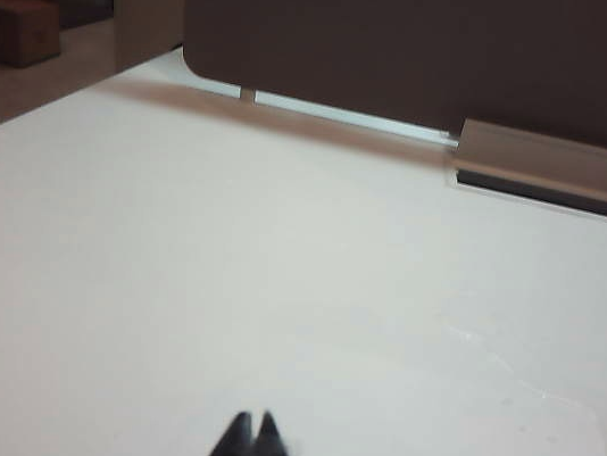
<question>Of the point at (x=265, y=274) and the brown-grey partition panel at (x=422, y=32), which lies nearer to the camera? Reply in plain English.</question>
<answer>The nearer to the camera, of the point at (x=265, y=274) and the brown-grey partition panel at (x=422, y=32), is the point at (x=265, y=274).</answer>
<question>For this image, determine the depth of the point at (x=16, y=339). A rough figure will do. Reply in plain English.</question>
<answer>From where the picture was taken, the point at (x=16, y=339) is about 0.32 m away.</answer>
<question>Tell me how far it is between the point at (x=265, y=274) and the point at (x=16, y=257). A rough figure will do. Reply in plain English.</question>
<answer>From the point at (x=265, y=274) to the point at (x=16, y=257) it is 0.18 m.</answer>
